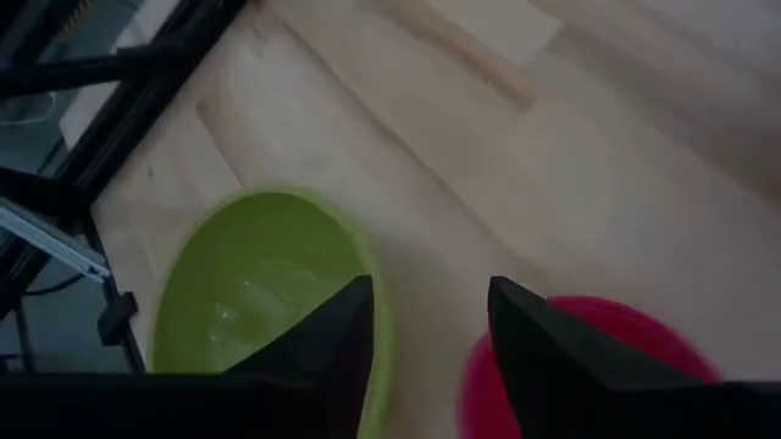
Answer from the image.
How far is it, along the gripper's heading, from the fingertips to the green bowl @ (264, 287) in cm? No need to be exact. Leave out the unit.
17
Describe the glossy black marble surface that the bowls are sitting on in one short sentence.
The surface isn't black marble; it is light-coloured wood.
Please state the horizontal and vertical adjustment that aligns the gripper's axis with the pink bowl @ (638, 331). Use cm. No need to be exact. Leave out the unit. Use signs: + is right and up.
10, -5
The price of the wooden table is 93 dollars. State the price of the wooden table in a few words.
93 dollars
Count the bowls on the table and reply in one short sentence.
There are two bowls on the table.
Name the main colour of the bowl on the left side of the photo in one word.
Green
